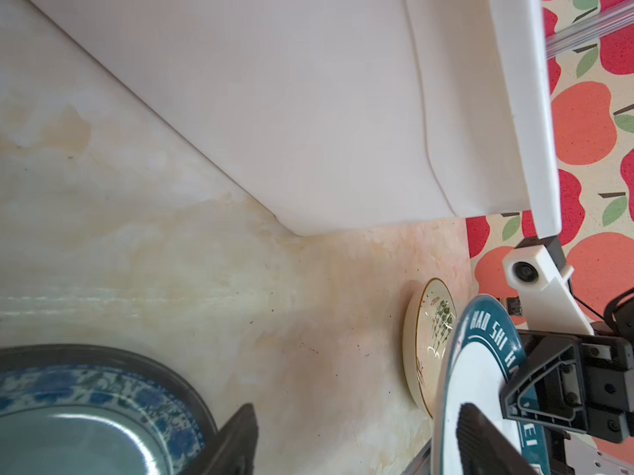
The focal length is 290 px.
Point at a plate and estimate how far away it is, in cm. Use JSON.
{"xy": [429, 313], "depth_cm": 44.4}
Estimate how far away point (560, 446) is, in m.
0.238
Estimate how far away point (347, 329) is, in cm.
28.0
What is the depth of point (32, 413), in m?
0.107
